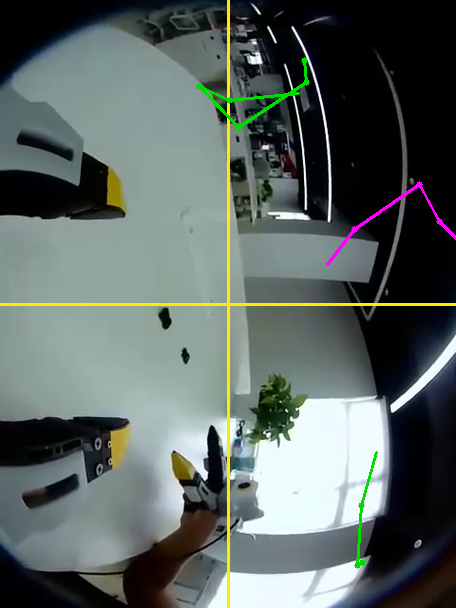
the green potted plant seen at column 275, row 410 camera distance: 0.8 meters
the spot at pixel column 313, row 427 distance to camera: 1.9 meters
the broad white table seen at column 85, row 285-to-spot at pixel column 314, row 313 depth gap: 2.8 meters
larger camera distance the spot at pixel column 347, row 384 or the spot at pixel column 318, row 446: the spot at pixel column 347, row 384
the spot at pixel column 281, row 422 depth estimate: 0.8 meters
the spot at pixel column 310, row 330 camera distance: 2.7 meters
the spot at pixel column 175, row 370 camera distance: 0.3 meters
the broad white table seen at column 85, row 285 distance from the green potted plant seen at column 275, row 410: 0.9 meters
